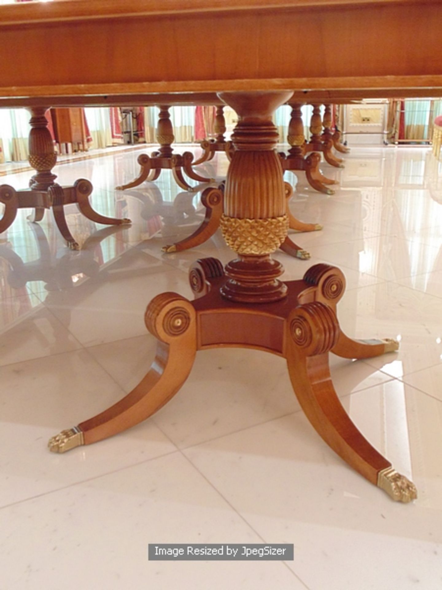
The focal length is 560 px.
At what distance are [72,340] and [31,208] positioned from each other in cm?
192

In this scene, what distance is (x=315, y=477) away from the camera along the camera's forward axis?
85 centimetres

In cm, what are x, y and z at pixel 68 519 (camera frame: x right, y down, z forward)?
(-21, 31, 77)

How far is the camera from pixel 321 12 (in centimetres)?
61

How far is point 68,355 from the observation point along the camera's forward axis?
129 cm

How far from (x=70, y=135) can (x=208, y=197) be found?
5119 millimetres

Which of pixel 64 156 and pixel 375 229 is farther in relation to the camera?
pixel 64 156

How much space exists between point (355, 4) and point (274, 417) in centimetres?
68

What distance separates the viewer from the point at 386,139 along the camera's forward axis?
8.45 metres

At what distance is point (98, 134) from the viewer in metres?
7.75

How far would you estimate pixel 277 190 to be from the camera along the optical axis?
1.02 m

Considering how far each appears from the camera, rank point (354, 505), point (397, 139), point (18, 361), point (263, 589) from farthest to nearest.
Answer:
point (397, 139) > point (18, 361) > point (354, 505) > point (263, 589)

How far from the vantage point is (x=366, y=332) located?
4.54 ft

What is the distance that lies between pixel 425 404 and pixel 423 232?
164cm

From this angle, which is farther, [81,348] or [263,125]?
[81,348]

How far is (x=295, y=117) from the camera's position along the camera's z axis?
3799 millimetres

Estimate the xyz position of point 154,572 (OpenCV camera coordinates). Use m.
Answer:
(-0.08, 0.34, 0.68)

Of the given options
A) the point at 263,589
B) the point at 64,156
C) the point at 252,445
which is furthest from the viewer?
the point at 64,156

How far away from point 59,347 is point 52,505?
0.59 m

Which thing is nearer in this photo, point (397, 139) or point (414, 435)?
point (414, 435)

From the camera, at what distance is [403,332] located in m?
1.40

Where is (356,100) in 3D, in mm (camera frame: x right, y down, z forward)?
(932, -1341, 3865)

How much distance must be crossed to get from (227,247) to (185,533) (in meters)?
1.62
